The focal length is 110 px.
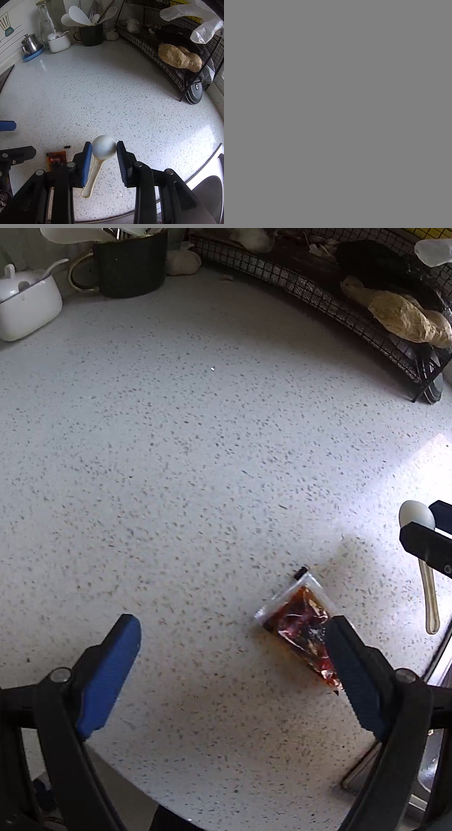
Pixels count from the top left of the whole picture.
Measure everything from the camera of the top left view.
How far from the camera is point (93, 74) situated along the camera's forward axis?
0.252 metres

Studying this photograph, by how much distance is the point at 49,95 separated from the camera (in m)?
0.225

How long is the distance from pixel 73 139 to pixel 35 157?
9.4 cm

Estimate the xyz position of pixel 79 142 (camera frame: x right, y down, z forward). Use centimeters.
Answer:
(-5.6, 5.3, 16.8)

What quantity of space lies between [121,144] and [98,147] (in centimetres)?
2.9

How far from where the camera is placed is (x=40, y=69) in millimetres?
290

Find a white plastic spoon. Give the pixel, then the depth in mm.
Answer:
(103, 148), 118 mm

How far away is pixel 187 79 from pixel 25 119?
394mm

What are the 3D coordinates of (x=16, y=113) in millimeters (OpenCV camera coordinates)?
(-268, -1, 202)

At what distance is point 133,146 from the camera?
165 millimetres

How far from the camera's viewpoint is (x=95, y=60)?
0.940ft

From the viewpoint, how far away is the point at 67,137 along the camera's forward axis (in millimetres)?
173

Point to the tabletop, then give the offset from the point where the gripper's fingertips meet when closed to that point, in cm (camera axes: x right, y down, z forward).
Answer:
(120,96), offset (2.7, -7.6, 8.9)

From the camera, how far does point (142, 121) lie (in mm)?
187

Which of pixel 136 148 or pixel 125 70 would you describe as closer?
pixel 136 148

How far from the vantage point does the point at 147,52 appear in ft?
0.906

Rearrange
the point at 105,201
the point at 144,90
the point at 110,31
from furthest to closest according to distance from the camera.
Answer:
the point at 110,31 > the point at 144,90 > the point at 105,201

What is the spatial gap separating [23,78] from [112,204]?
460 millimetres

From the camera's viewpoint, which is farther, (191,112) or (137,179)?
(191,112)
